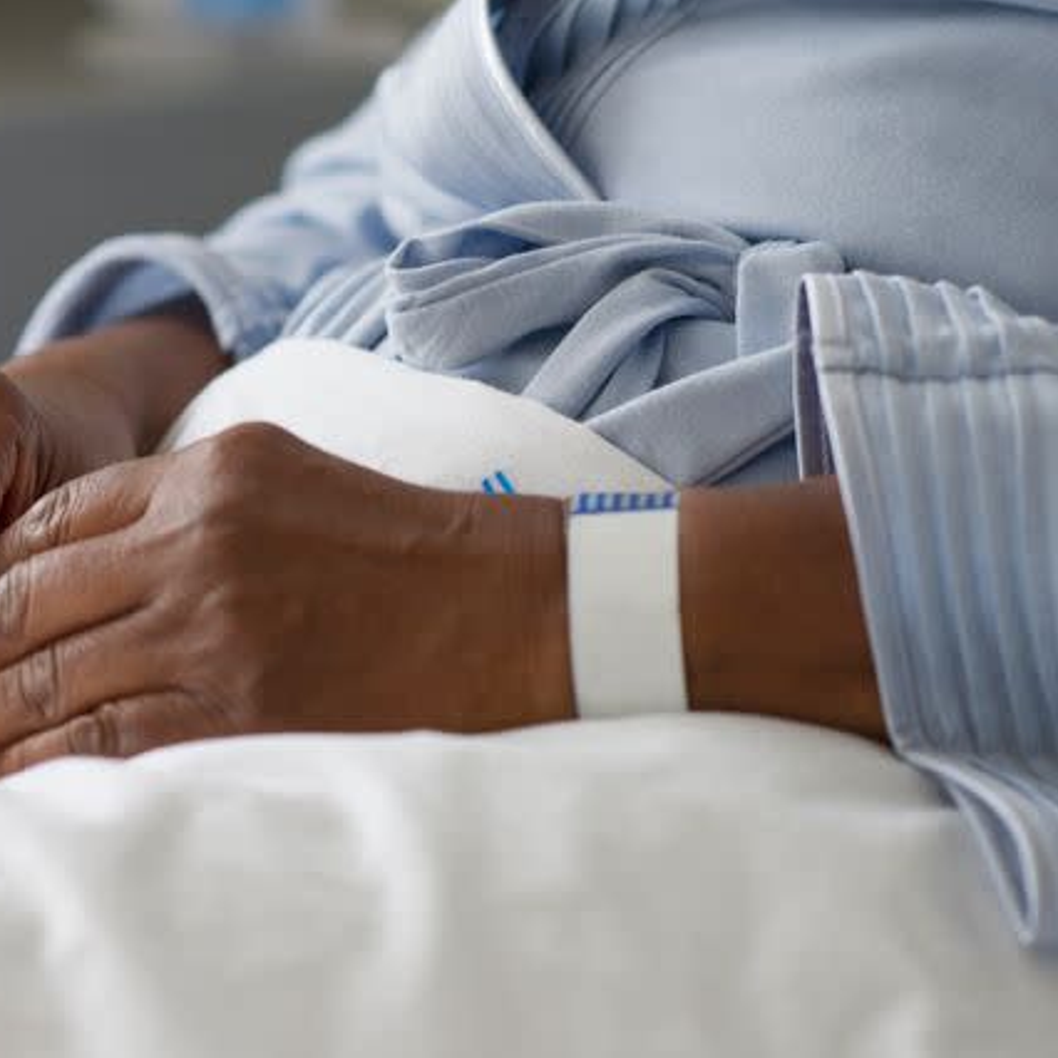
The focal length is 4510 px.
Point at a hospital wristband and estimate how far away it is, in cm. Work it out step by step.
Position in the image: (624, 604)
Opposite edges: (619, 492), (629, 714)
Size in pixels = sqrt((629 - 619)**2 + (714 - 492)**2) = 222 px
Real size ~ 5.3 cm
Depth = focal length * real size / size in pixels = 4510 * 5.3 / 222 = 107.7 cm
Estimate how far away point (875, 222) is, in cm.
118.2
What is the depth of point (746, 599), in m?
1.072
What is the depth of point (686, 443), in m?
1.144
